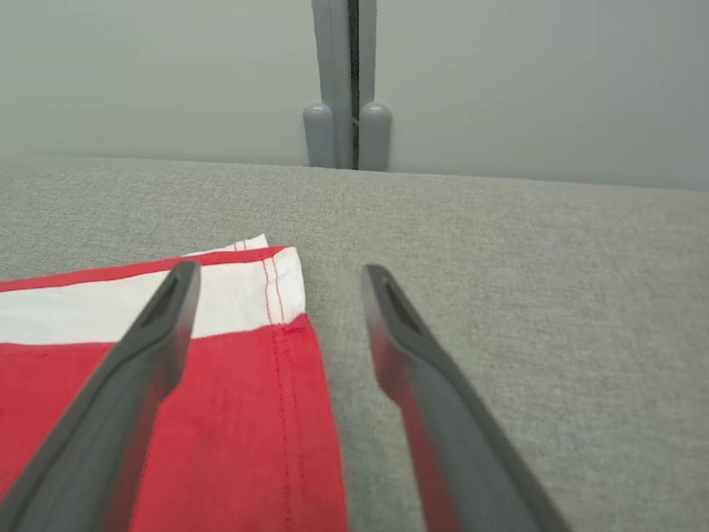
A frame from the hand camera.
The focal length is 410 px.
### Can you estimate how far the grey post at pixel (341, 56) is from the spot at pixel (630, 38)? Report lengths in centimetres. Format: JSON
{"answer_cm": 27.6}

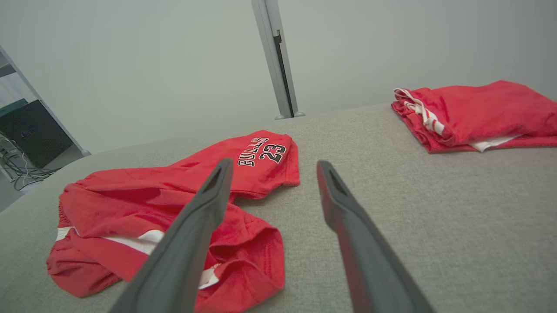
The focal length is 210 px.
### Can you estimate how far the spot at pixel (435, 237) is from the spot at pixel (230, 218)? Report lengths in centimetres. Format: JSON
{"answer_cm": 17.6}

